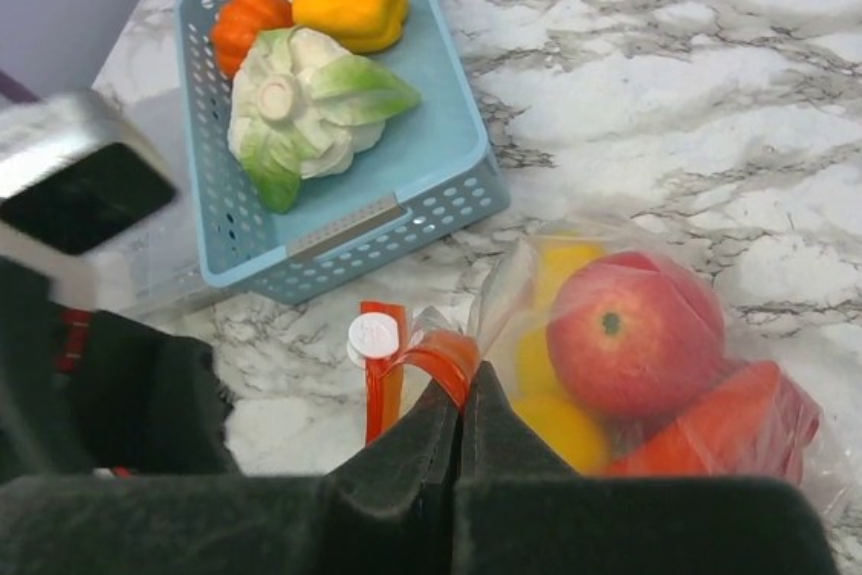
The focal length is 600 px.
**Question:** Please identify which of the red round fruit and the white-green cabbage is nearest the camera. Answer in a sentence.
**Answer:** The red round fruit is the nearer one.

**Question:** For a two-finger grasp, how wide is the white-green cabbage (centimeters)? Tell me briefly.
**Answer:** 11.5 centimetres or so.

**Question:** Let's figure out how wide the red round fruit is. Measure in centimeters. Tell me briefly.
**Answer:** About 7.8 centimetres, judging by the image.

